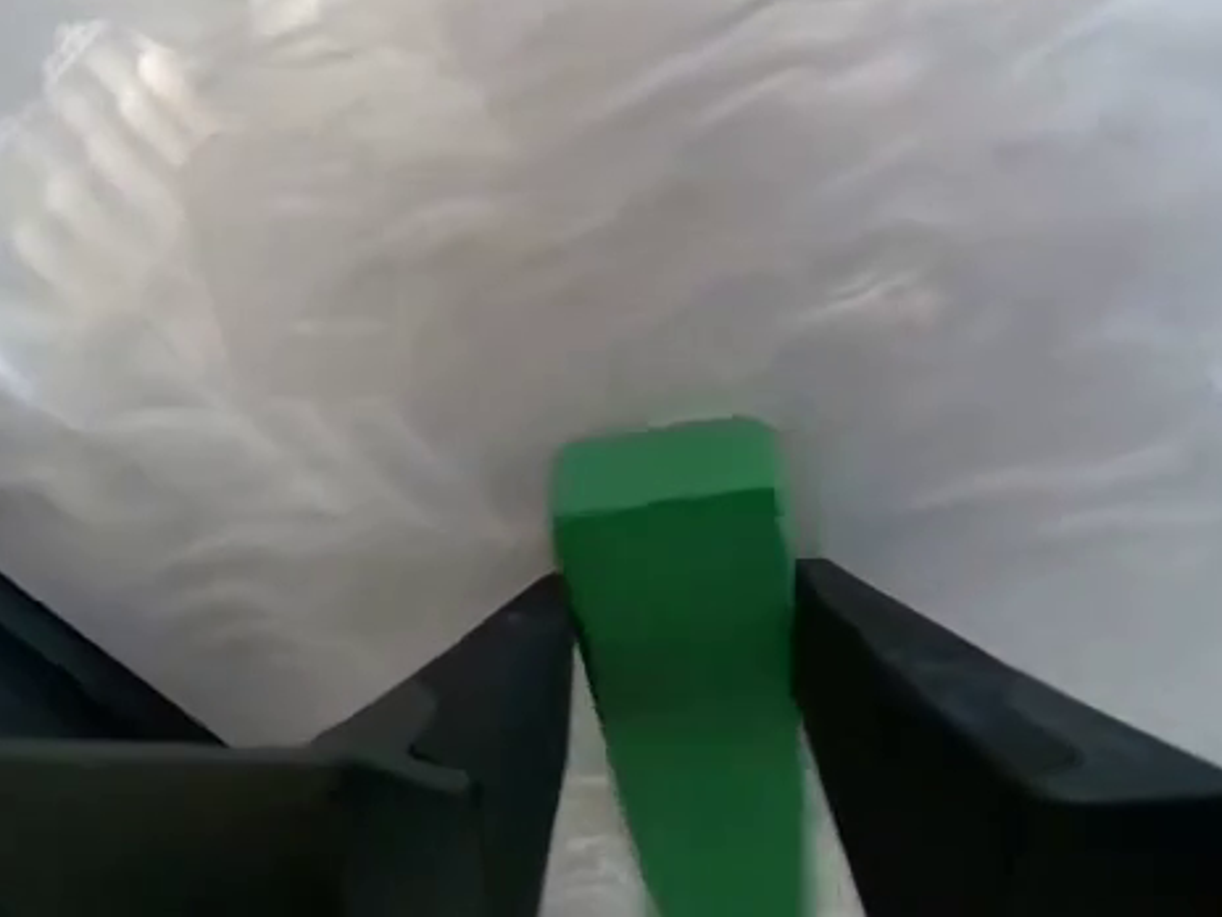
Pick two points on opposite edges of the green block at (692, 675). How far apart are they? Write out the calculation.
Physical span ≈ 2.2 cm
Edges: (594, 689), (787, 663)
Apparent span = √((787 − 594)² + (689 − 663)²) = 195 px
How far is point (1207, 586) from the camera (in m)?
0.104
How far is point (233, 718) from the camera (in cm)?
12.4
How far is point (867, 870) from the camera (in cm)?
8.1
